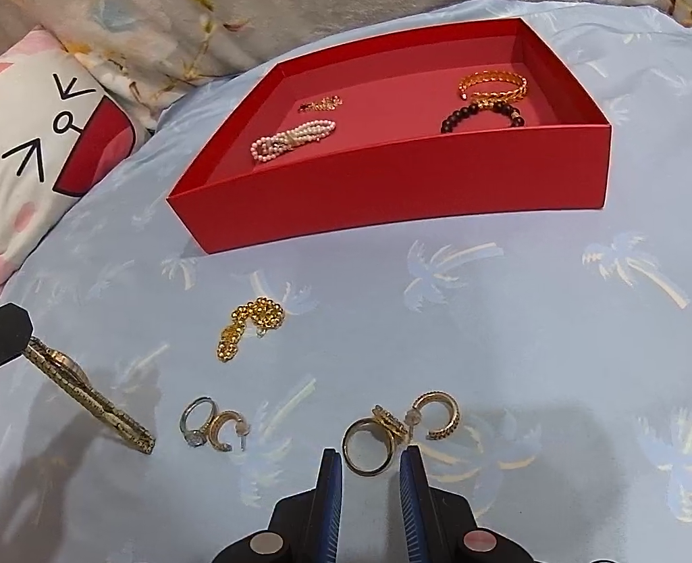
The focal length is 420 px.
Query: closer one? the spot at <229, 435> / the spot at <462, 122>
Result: spot at <229, 435>
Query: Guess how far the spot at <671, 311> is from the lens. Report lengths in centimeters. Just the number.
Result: 13.6
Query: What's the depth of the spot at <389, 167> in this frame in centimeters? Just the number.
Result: 19.8
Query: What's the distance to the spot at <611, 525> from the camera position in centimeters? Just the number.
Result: 9.3
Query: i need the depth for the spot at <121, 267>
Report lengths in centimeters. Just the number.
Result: 30.4
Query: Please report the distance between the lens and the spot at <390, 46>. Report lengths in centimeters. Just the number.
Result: 35.9
